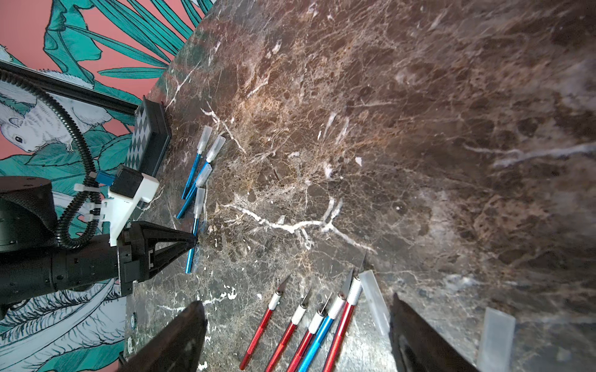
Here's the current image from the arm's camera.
### how far is the loose caps at (374,300) in front of gripper along the direction its pointing
Measure in centimeters. Roughly is fine. Number only.
4

### Is the loose caps at (374,300) right of the gripper or left of it?
right

